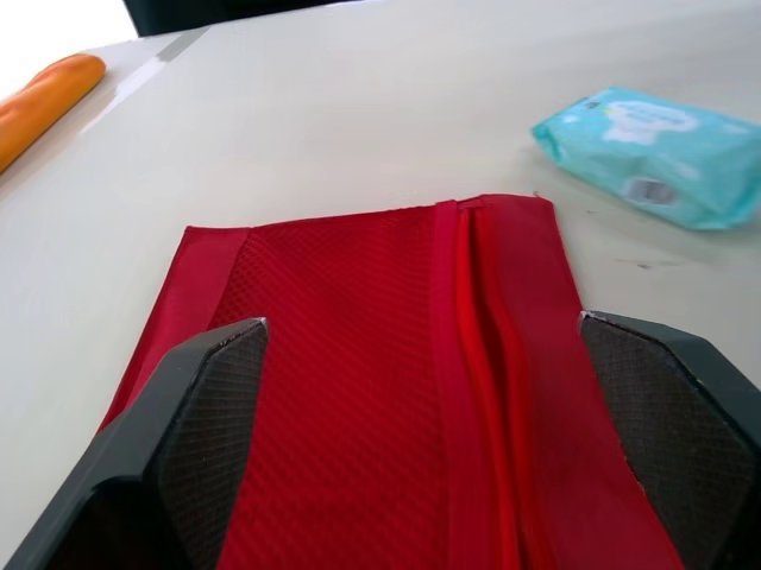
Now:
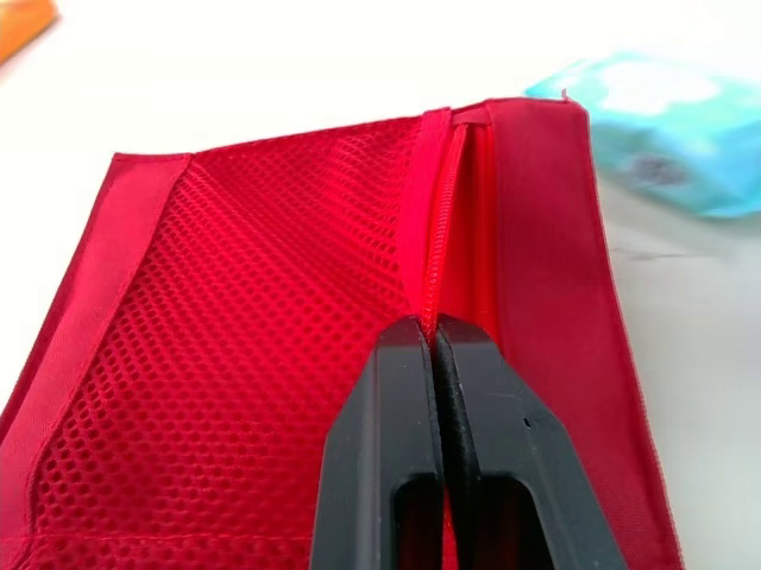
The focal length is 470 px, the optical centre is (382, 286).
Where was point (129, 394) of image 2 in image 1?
hidden
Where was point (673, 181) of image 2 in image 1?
[663, 201]
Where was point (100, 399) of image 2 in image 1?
hidden
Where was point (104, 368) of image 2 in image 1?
hidden
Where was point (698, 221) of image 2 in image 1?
[690, 233]
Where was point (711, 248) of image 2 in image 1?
[702, 256]
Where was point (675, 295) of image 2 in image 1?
[672, 296]
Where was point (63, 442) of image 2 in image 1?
hidden
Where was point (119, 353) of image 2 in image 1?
hidden
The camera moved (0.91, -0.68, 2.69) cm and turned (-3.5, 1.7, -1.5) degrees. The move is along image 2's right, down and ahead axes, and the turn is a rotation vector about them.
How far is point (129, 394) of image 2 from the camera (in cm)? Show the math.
Same point in image 1: hidden, so can't triangulate
Depth by eye ≈ 12.8 cm
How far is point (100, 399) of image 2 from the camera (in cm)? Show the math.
Same point in image 1: hidden, so can't triangulate
Depth by eye ≈ 12.7 cm
